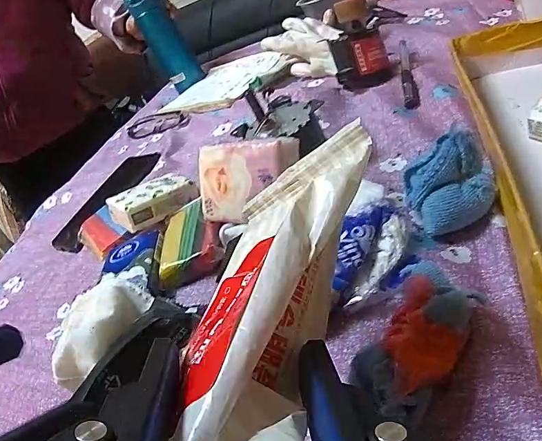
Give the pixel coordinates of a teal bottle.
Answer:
(162, 36)

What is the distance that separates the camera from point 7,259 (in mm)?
495

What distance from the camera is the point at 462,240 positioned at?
0.718 feet

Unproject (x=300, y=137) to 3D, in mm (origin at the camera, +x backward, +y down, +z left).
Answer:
(-299, -59, -22)

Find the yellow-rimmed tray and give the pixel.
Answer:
[504, 191]

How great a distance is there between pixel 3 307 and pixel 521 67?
58.7cm

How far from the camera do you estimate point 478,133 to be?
0.279m

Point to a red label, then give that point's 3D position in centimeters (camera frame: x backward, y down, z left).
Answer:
(226, 325), at (-10.5, 2.6, 1.1)

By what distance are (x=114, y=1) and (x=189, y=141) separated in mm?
547

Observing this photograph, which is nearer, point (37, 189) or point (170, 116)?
point (170, 116)

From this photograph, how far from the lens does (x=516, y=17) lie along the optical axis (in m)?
0.423

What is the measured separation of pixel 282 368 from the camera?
105 mm

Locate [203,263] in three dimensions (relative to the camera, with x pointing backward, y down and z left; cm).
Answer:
(-28.9, 3.0, 4.7)

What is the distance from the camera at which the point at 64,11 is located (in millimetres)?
890

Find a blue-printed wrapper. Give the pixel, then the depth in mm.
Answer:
(362, 246), 214 mm

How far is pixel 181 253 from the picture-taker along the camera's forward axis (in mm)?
297

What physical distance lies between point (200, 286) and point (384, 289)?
5.27 inches

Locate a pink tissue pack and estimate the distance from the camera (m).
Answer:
(244,176), 0.275 m

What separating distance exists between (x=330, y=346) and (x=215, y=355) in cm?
11.8

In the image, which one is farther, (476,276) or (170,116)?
(170,116)

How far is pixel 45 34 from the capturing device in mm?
843

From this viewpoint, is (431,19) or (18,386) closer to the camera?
(18,386)
